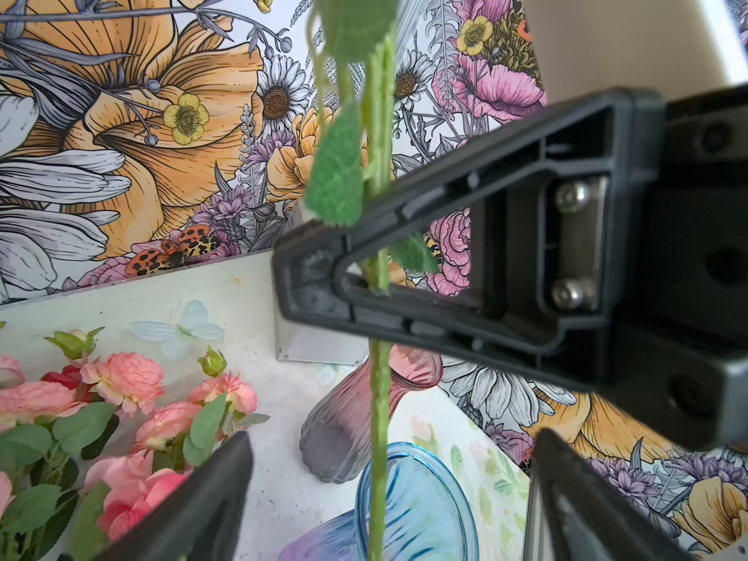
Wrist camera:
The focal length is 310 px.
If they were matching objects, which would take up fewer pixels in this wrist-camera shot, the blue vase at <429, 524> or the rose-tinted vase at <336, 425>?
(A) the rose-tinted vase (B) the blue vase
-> (A) the rose-tinted vase
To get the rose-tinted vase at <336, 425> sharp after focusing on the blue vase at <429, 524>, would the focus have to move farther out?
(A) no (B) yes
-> (B) yes
